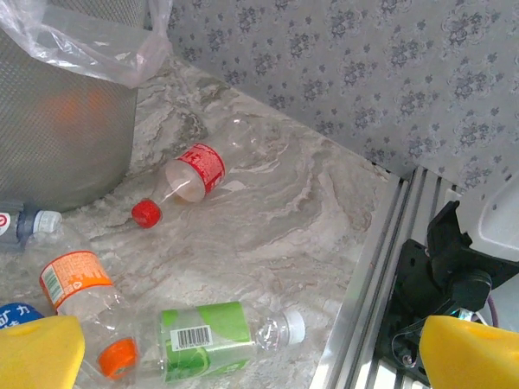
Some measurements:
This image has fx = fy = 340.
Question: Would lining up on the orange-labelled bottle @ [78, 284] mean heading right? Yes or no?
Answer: no

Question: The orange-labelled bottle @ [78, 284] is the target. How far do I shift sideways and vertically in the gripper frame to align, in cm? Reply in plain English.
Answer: Aligning the claw with the orange-labelled bottle @ [78, 284] in gripper coordinates takes 14.6cm to the left and 11.1cm down.

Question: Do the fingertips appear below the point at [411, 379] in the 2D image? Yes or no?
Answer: No.

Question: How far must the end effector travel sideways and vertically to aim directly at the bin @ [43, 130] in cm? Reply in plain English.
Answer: 18.3cm to the left and 0.6cm up should do it.

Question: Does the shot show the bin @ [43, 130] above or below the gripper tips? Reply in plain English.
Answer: In the shot, the bin @ [43, 130] is above the gripper tips.

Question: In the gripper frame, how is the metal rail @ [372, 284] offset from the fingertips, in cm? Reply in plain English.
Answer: In the gripper's frame, the offset from the fingertips to the metal rail @ [372, 284] is 16.1cm to the right, 21.2cm down and 29.1cm forward.

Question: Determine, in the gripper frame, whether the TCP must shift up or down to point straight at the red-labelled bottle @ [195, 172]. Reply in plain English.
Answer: To aim directly at the red-labelled bottle @ [195, 172], the end effector must shift, in its own frame, down.

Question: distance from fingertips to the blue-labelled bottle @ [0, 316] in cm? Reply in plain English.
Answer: Close to 24.9cm.

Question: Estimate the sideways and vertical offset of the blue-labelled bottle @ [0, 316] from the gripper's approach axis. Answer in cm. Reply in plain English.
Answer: The alignment correction needed for the blue-labelled bottle @ [0, 316] in gripper coordinates is 18.7cm to the left and 11.1cm down.

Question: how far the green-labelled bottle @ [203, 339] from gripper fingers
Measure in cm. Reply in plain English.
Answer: That's about 21.0cm.

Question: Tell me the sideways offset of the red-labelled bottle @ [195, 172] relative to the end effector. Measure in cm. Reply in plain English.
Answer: Roughly 6.6cm to the left.

